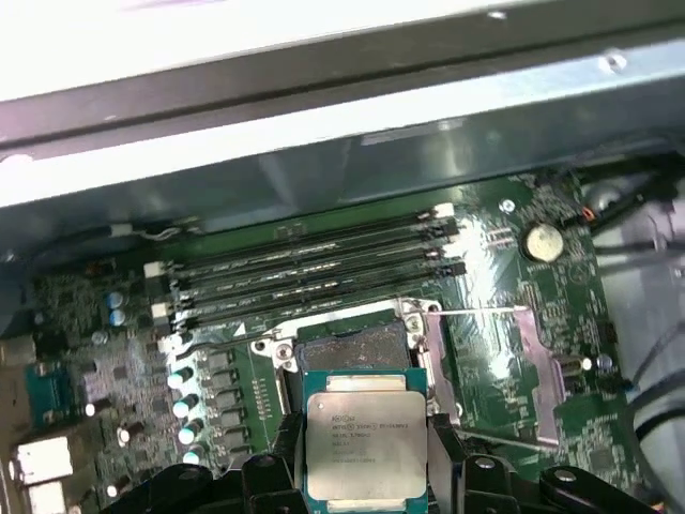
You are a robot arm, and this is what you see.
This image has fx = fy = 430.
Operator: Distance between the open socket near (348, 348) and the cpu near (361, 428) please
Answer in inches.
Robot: Around 3.0 in.
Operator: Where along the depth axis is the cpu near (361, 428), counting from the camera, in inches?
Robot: The depth is 5.9 in.
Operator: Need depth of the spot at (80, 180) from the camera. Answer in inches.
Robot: Roughly 3.0 in.
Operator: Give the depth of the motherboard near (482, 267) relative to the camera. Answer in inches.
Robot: Roughly 9.1 in.
